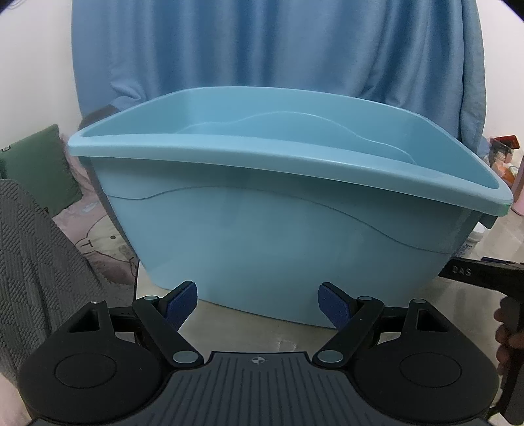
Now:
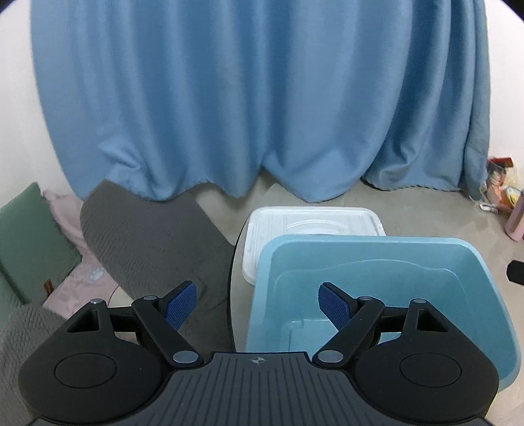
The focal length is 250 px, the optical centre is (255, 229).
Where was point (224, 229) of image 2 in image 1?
hidden
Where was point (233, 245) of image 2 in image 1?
hidden
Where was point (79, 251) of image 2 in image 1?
[81, 190]
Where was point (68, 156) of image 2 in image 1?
[85, 95]
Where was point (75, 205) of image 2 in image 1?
hidden
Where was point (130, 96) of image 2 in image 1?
[142, 43]
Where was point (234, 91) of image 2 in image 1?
[227, 40]
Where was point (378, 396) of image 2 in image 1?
on the gripper
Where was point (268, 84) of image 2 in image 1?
[260, 38]
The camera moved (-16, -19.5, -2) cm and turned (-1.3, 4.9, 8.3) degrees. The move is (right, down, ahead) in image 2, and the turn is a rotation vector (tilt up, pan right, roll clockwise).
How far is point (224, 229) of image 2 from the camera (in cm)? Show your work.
In image 1: hidden, so can't triangulate
Depth ≈ 97.6 cm
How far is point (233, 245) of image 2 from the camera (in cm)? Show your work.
In image 1: hidden, so can't triangulate
Depth ≈ 98.2 cm
